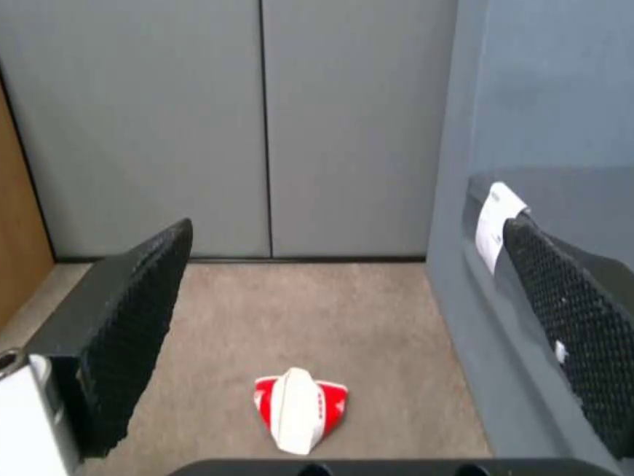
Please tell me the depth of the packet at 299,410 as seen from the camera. 23.0in
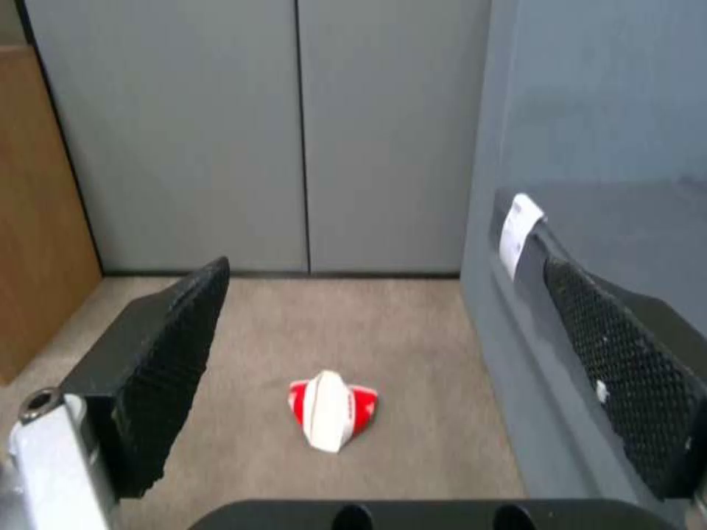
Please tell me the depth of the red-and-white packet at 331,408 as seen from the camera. 24.7in
